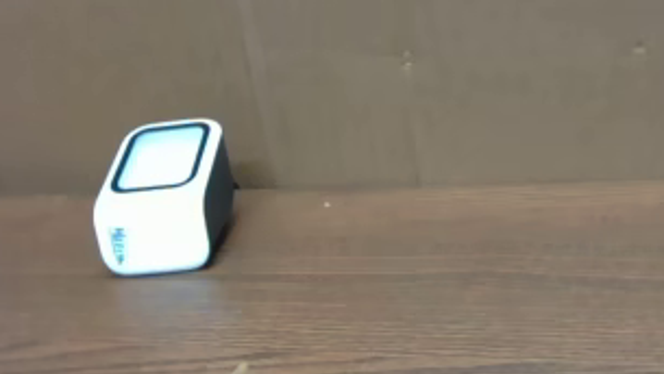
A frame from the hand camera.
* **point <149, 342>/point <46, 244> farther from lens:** Point <46, 244>.
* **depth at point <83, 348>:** 49.2 cm.
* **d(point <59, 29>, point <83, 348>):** 36.1 cm.
